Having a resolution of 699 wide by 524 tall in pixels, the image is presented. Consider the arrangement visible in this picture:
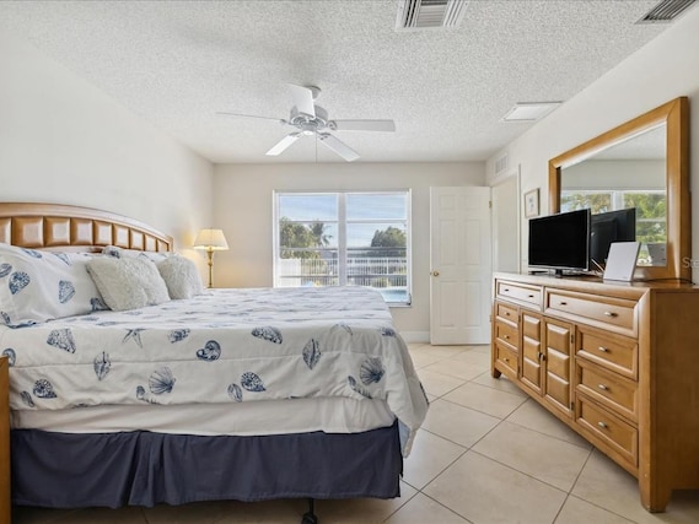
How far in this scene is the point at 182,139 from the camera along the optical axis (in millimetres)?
3485

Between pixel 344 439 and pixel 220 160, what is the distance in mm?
3965

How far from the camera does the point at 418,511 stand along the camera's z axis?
56.8 inches

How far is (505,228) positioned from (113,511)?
14.6 ft

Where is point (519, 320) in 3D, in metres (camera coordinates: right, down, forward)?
(1.34, 0.47, 2.56)

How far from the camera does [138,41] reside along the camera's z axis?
6.31 ft

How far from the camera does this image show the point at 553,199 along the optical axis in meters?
2.85

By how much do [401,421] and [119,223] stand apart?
262cm

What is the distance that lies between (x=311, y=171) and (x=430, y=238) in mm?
1863

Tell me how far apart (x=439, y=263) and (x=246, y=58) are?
309 cm

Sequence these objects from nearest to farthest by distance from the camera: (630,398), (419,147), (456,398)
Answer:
(630,398), (456,398), (419,147)

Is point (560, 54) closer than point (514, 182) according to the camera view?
Yes

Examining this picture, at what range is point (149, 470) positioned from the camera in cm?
135

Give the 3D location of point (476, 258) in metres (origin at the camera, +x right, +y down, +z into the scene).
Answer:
(1.64, -0.05, 4.21)

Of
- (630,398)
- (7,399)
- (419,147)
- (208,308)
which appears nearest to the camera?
(7,399)

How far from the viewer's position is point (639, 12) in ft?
5.57

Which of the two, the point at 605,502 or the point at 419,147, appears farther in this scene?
the point at 419,147

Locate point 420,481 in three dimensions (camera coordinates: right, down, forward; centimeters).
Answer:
(36, 111, 164)

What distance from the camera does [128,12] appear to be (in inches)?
67.0

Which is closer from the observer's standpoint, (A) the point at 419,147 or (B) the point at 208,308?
(B) the point at 208,308

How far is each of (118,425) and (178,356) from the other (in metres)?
0.40

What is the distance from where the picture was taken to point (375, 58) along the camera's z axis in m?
2.08

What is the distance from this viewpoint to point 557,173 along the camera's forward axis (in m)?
2.83
